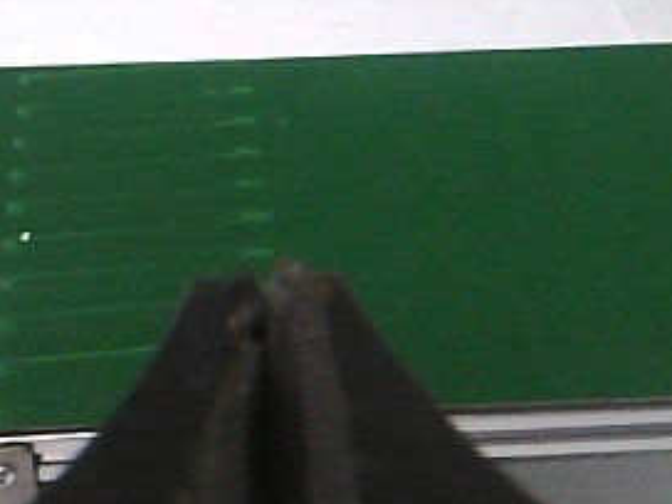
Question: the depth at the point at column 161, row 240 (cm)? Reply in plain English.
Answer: Roughly 37.0 cm from the viewpoint.

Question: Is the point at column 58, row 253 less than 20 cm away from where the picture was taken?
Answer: no

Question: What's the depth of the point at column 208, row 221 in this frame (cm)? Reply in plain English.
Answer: Its depth is about 37.6 cm.

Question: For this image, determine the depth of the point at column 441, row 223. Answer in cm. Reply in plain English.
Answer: Looks like 38.1 cm.

